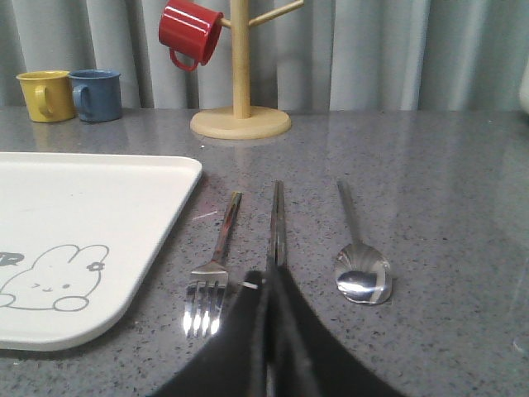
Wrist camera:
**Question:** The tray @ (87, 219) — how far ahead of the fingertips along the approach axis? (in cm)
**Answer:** 21.0

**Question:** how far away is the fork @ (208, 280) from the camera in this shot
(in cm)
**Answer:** 25.2

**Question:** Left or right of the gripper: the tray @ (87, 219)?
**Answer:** left

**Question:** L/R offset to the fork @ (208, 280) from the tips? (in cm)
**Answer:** 3.7 left

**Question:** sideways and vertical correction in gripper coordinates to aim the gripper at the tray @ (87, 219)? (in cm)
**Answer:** 14.9 left / 7.2 down

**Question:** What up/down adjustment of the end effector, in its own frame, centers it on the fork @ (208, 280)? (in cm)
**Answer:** 7.1 down

